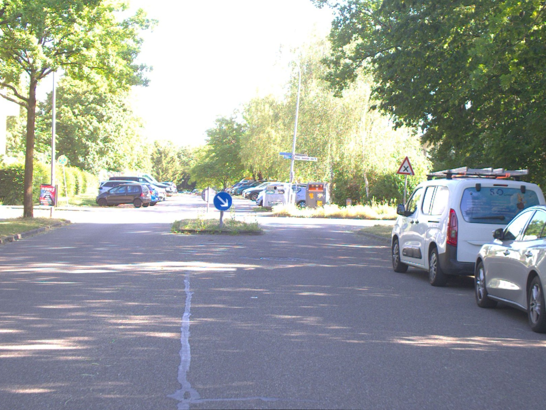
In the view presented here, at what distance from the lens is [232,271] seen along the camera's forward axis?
67.9 ft

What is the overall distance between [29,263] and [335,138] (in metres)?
53.3

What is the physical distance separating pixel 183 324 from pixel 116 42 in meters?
28.9

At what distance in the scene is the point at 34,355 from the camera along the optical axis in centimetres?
1063

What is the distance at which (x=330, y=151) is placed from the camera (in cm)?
7464

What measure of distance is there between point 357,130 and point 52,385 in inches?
2361

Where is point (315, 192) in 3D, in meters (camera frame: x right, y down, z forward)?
(2.65, -0.80, 73.57)

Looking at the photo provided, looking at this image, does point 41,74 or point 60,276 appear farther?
point 41,74

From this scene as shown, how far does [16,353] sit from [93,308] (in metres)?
3.98

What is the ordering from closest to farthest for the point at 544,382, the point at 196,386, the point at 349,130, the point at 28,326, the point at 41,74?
the point at 196,386 → the point at 544,382 → the point at 28,326 → the point at 41,74 → the point at 349,130

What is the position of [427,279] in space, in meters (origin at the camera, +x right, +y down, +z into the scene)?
(2.70, 1.30, 20.52)

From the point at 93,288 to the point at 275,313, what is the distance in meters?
3.95

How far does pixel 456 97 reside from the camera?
91.3 feet

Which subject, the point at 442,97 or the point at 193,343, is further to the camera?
the point at 442,97

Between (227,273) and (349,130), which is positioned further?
(349,130)

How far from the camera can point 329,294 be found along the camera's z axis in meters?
16.9

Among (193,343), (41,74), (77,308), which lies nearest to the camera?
(193,343)

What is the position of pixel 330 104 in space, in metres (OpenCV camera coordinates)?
(3.61, -6.30, 73.71)

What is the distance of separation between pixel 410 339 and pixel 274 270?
9189mm

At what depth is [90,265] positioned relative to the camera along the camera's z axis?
22200 millimetres

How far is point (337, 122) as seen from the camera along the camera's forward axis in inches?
2735

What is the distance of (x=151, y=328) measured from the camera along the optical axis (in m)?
12.7

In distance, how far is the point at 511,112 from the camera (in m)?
30.8
